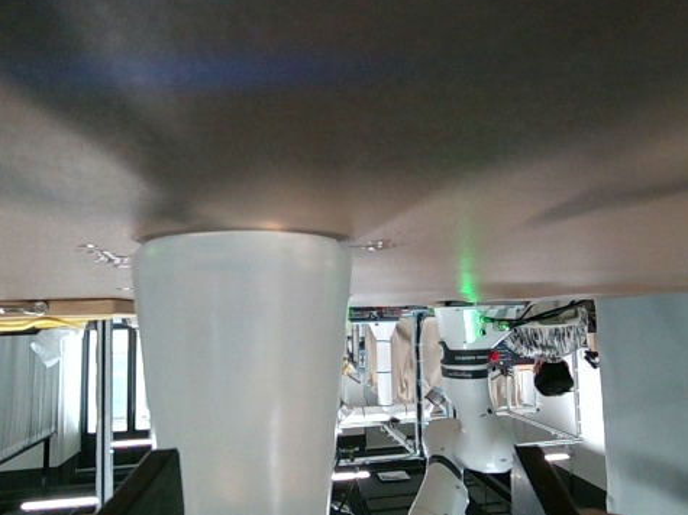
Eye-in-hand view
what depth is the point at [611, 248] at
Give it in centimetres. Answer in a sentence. Relative to the camera, the point at [611, 248] sits at a depth of 25.1 centimetres.
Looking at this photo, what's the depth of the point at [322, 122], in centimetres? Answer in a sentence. The camera is separated from the point at [322, 122] by 8.1 centimetres.
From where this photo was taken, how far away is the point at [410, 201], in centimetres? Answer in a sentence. In camera coordinates, the point at [410, 201] has a depth of 13.2 centimetres.
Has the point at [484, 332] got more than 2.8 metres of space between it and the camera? no
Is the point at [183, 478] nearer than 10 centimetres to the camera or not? no
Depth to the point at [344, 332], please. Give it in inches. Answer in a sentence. From the viewpoint of this photo, the point at [344, 332] is 7.4 inches away.
